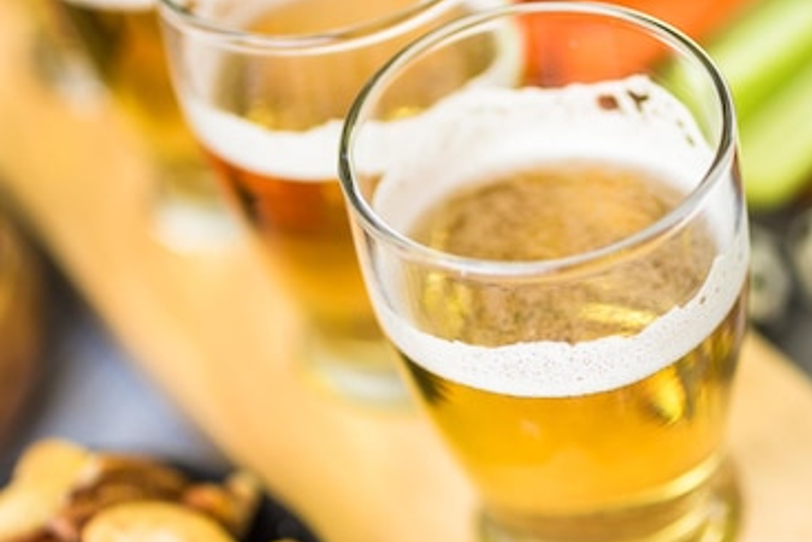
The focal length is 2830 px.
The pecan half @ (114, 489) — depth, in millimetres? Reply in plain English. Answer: The pecan half @ (114, 489) sits 500 mm from the camera.
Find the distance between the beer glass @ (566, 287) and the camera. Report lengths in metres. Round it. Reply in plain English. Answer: Looking through the camera, the beer glass @ (566, 287) is about 0.44 m away.
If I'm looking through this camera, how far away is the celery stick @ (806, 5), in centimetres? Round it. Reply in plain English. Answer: Looking through the camera, the celery stick @ (806, 5) is about 58 cm away.
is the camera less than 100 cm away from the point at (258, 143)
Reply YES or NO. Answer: YES.
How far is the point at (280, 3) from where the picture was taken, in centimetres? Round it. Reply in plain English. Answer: From the lens, the point at (280, 3) is about 53 cm away.
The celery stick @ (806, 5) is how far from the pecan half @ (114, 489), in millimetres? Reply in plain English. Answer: The celery stick @ (806, 5) lies at a distance from the pecan half @ (114, 489) of about 185 mm.
